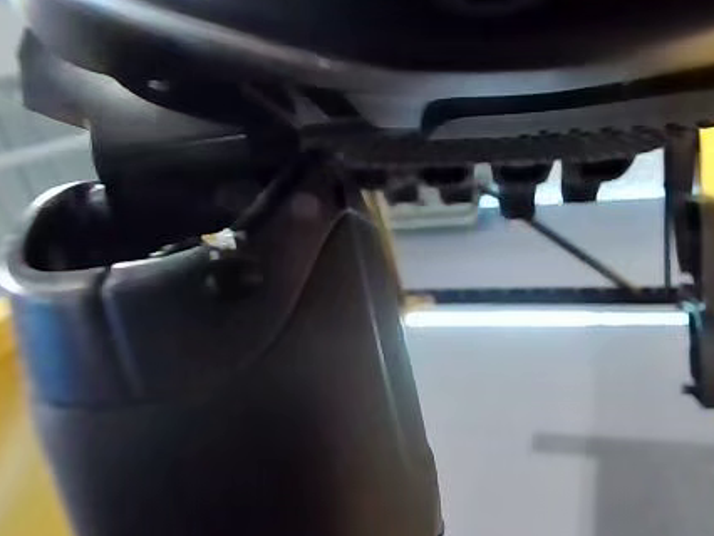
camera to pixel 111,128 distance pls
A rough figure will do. 7 centimeters.
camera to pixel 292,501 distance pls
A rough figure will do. 6 centimeters.
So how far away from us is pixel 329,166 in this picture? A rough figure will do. 7 centimeters.
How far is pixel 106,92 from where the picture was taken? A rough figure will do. 7 centimeters.
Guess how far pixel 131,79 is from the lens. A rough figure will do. 7 centimeters.
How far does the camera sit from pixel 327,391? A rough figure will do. 6 centimeters.
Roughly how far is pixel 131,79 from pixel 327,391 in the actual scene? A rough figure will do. 5 centimeters.
